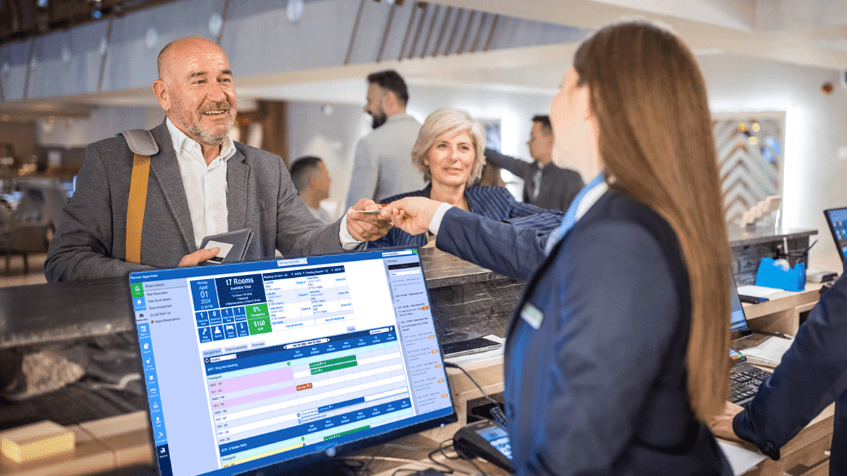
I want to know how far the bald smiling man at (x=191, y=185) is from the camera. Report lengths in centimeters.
Approximately 212.8 cm.

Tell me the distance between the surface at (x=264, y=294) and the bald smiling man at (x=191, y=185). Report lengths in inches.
Around 26.8 in.

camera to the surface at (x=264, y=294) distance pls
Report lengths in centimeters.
Close to 153.4 cm.

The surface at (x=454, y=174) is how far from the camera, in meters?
Approximately 2.943 m.

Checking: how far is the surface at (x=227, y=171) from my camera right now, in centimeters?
I'd say 216.1 cm.

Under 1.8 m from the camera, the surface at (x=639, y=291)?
Yep.

